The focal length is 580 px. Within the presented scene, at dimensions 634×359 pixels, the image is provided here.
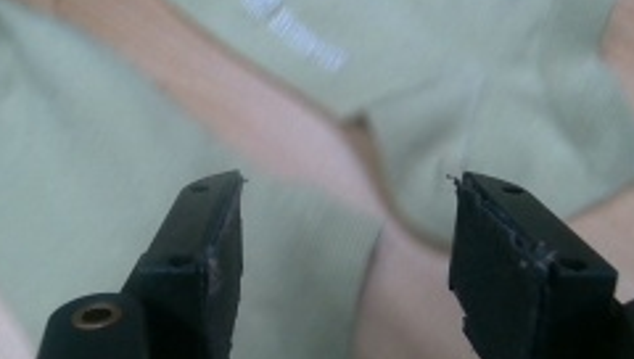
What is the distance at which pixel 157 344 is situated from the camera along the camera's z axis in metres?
0.073

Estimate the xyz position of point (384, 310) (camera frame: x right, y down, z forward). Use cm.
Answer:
(1.7, 3.4, 15.0)

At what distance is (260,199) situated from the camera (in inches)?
6.48

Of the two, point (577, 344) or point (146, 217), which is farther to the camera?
point (146, 217)

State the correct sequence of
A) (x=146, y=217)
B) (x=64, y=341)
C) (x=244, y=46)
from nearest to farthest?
(x=64, y=341) → (x=146, y=217) → (x=244, y=46)

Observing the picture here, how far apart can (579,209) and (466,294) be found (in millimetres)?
81

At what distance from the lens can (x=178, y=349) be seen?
0.073m

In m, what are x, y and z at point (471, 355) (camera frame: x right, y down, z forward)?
(0.039, 0.044, 0.144)

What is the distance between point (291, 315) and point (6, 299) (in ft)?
0.254

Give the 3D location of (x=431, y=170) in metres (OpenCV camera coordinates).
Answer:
(0.033, -0.003, 0.169)

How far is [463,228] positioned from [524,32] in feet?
0.382

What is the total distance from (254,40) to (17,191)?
0.288 feet

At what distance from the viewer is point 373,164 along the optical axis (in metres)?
0.170

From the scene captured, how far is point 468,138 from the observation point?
0.569 ft

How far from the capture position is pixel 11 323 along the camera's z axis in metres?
0.149

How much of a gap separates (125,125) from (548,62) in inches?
5.22

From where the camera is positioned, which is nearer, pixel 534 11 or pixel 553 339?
pixel 553 339

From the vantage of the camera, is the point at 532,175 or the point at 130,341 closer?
the point at 130,341

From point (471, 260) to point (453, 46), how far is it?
0.366 feet

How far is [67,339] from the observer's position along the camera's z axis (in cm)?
6.3

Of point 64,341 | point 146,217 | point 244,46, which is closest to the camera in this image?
point 64,341

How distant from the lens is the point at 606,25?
0.632 feet

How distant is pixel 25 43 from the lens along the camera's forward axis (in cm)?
17.3
